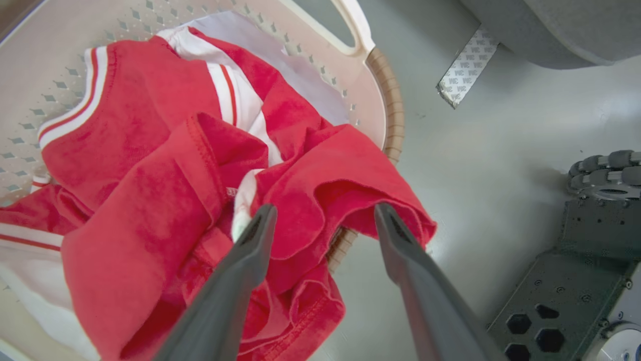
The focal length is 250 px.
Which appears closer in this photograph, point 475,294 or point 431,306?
point 431,306

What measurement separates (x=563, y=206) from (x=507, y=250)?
0.130m

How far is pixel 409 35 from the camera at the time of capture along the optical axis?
1.105 ft

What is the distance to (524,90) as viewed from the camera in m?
0.367

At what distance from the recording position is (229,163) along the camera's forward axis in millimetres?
176

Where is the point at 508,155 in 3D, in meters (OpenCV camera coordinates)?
(0.284, -0.055, 0.360)

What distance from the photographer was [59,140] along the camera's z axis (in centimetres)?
17.0

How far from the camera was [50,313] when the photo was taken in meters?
0.155

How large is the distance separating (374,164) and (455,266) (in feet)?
0.951

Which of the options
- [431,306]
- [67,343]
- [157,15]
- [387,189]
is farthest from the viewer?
[157,15]

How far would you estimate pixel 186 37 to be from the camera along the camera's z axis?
190mm

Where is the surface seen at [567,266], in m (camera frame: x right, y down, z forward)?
(0.325, 0.099, 0.304)

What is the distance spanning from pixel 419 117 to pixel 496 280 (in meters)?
0.265

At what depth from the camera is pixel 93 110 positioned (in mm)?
174

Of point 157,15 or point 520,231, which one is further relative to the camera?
point 520,231

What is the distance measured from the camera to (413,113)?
0.336m

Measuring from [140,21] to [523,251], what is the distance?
1.758 ft

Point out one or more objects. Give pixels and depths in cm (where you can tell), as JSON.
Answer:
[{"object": "clothing", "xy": [150, 175]}, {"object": "basket", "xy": [393, 110], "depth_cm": 16.0}]
